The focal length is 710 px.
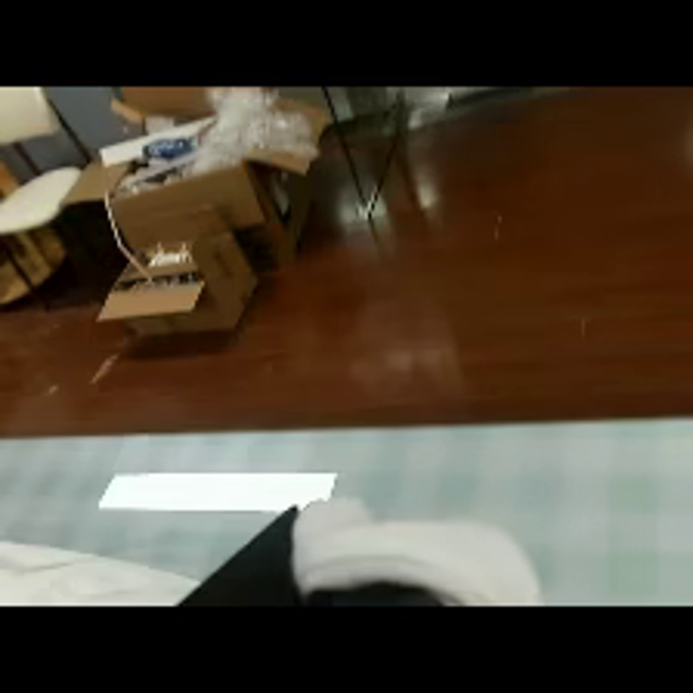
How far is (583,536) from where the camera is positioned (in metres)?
0.578

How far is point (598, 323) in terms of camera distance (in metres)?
1.632

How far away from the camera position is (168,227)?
7.207 ft

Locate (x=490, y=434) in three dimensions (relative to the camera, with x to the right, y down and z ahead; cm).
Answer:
(18.0, 4.7, 67.4)

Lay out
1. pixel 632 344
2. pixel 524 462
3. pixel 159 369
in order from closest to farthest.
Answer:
1. pixel 524 462
2. pixel 632 344
3. pixel 159 369

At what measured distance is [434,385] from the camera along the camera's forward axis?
1689 mm

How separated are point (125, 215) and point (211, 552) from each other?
1691 millimetres

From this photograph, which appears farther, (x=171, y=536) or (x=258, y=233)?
(x=258, y=233)

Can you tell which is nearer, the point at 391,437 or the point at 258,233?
the point at 391,437

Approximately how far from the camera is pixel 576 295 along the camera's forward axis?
1.719 metres

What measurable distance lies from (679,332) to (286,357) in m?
0.952

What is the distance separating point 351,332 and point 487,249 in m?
0.446

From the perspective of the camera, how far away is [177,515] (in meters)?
0.782

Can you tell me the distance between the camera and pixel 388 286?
6.584 ft

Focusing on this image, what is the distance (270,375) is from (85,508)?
1.109 metres

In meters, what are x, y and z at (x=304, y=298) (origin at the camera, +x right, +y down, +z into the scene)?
(0.011, -0.257, 2.103)

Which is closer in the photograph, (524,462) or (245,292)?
(524,462)

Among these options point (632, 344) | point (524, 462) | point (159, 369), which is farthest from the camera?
point (159, 369)

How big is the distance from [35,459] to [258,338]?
45.54 inches

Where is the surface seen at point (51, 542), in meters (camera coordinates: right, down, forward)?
(-0.290, 0.183, 0.823)

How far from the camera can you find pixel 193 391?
6.573ft

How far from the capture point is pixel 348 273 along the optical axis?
211.2 cm

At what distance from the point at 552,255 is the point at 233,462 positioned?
134.8 cm
